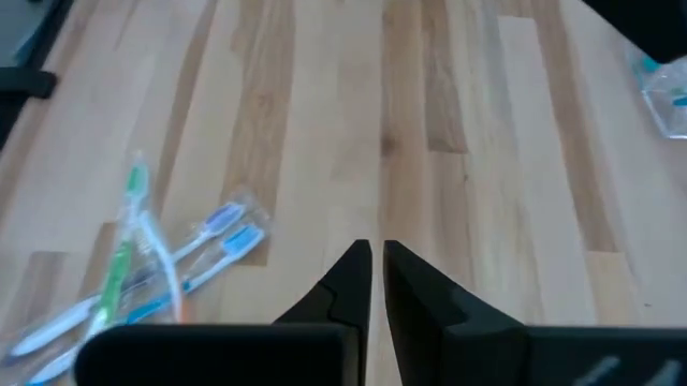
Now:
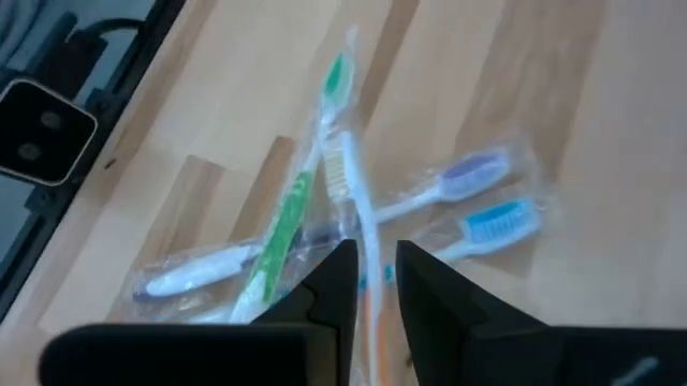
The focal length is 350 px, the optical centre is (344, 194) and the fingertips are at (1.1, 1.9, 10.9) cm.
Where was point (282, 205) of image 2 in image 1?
[112, 265]
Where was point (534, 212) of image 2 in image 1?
[259, 229]
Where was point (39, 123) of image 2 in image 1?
out of view
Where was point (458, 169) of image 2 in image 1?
[213, 216]
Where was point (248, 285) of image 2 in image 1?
[94, 319]
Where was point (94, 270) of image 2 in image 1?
out of view
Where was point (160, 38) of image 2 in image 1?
out of view
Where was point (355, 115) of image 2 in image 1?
[150, 199]
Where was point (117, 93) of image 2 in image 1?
out of view
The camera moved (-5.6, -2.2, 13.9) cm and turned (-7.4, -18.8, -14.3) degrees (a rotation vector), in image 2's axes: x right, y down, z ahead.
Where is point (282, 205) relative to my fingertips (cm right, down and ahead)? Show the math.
In image 1: (112, 265)
Lens distortion: small, but there's too little parallax to triangulate reliably
Estimated depth ≈ 16.3 cm
Right of the camera = (x − centre x) × depth ÷ focal length = (282 − 344) × 16.3 ÷ 350 = -2.9 cm
Down from the camera = (y − centre y) × depth ÷ focal length = (205 − 194) × 16.3 ÷ 350 = 0.5 cm
From the fingertips = (right, down, depth) − fingertips = (-2.9, 0.5, 16.3) − (1.1, 1.9, 10.9) = (-4.0, -1.4, 5.4) cm
Between the fingers? no
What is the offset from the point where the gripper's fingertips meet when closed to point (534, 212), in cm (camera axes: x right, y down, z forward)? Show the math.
In image 1: (259, 229)
Lens distortion: small
With the camera's turn undone = (259, 229) rotated by (7.4, 18.8, 14.3) degrees = (374, 176)
Disparity in x = 374 − 534 = -160 px
Pixels from centre = 374 − 344 = 30 px
Depth = (focal length × move right − pixels from centre × move ahead) ÷ disparity = (350 × (-5.6) − 30 × 13.9) ÷ (-160) = (-1960 − 417) ÷ (-160) = -2377 ÷ (-160) = 14.9 cm
Right of the camera = (x − centre x) × depth ÷ focal length = (534 − 344) × 14.9 ÷ 350 = 8.1 cm
Down from the camera = (y − centre y) × depth ÷ focal length = (212 − 194) × 14.9 ÷ 350 = 0.8 cm
From the fingertips = (right, down, depth) − fingertips = (8.1, 0.8, 14.9) − (1.1, 1.9, 10.9) = (7.0, -1.1, 4.0) cm
Between the fingers? no
